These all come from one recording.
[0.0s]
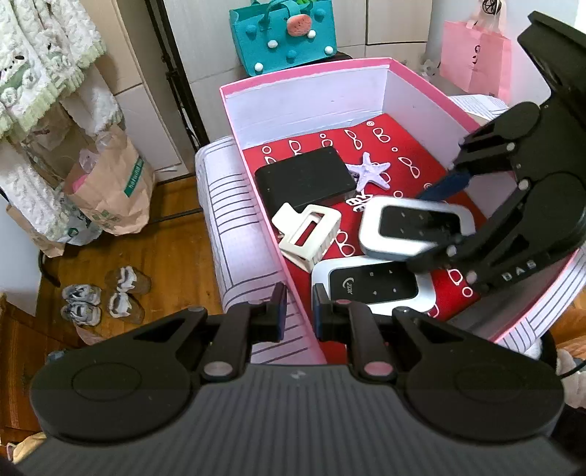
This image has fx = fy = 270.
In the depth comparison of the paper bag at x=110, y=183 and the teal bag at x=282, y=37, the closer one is the teal bag.
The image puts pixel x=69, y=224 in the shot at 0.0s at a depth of 775 millimetres.
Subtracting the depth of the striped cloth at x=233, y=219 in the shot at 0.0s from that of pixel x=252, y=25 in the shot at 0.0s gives 293 millimetres.
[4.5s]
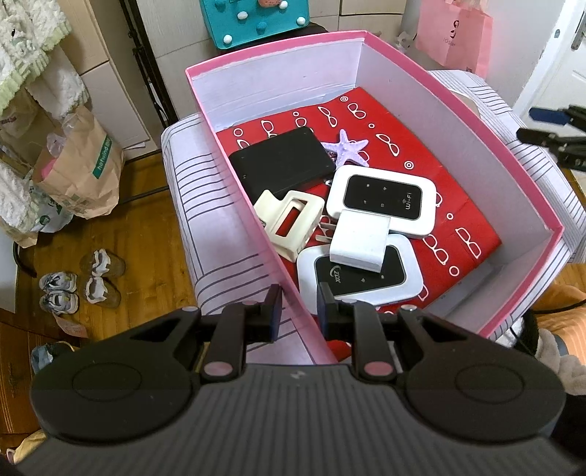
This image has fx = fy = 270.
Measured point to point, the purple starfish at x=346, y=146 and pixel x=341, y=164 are 25 millimetres apart.
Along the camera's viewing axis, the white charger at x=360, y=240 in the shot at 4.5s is 200 millimetres out.
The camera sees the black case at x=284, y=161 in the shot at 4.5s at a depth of 250 millimetres.
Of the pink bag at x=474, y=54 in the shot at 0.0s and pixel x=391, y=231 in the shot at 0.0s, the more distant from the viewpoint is the pink bag at x=474, y=54 in the shot at 0.0s.
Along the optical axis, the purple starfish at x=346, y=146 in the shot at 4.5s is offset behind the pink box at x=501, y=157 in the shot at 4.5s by 94 millimetres.
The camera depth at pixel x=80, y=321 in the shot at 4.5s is 793 millimetres.
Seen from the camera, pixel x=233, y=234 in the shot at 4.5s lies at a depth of 247 millimetres.
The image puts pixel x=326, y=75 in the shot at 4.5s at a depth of 286 millimetres.
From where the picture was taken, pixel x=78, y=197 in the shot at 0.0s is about 673 millimetres away.
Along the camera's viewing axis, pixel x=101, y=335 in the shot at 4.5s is 780 millimetres out.
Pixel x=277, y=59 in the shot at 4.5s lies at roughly 242 millimetres from the camera.
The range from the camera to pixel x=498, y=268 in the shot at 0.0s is 116 millimetres.
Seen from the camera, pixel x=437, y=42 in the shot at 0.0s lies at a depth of 890 millimetres.
